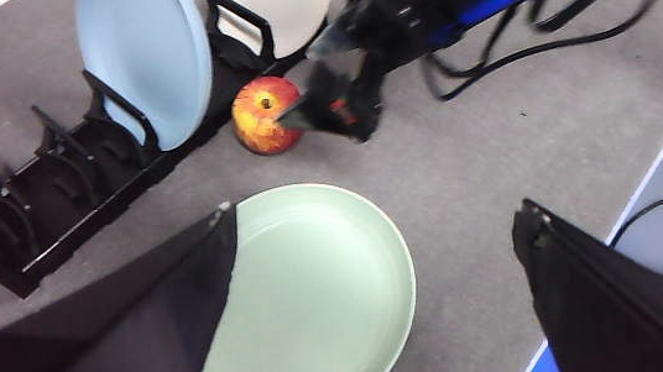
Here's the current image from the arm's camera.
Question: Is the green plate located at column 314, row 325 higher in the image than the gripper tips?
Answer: No

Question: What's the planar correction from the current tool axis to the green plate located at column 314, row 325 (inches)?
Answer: Left by 2.0 inches; down by 10.1 inches

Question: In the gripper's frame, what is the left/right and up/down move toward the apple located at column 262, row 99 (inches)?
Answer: Left by 4.4 inches; down by 4.4 inches

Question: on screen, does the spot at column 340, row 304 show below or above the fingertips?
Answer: Below

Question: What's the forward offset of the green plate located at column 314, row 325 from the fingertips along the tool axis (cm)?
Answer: 25.4 centimeters

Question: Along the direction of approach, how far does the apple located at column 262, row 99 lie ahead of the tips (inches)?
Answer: 15.5 inches

